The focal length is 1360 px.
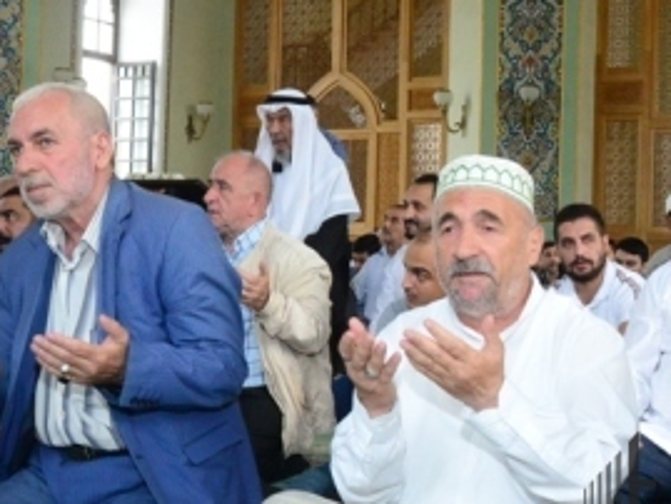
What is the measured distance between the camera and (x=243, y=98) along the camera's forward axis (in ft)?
40.3

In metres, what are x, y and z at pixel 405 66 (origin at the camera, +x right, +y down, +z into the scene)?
(0.58, -1.53, 11.25)

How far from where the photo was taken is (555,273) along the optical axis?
21.1 feet

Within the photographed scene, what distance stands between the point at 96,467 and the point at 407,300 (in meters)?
1.74

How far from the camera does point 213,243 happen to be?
9.70 ft

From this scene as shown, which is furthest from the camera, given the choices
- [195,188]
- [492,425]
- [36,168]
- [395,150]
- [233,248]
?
[395,150]

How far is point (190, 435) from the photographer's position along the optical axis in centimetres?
287

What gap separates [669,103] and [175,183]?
5251 millimetres

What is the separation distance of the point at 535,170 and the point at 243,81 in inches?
138

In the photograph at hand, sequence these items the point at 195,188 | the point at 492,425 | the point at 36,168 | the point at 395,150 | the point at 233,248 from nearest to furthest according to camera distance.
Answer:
the point at 492,425, the point at 36,168, the point at 233,248, the point at 195,188, the point at 395,150

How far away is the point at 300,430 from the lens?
13.6ft

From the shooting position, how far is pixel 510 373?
247 centimetres

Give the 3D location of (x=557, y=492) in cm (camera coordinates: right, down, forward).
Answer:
(38, 41, 232)

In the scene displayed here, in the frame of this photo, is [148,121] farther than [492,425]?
Yes

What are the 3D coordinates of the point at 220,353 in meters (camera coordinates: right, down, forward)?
(-0.23, 0.21, 2.82)

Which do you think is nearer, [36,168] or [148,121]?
[36,168]

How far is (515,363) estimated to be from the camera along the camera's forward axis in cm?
247

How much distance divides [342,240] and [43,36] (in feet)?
19.5

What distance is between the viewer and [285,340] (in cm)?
402

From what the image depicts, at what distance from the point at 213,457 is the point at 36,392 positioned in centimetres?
41

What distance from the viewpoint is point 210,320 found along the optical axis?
113 inches

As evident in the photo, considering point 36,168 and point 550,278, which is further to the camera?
point 550,278

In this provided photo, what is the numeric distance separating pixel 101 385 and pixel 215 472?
1.09ft
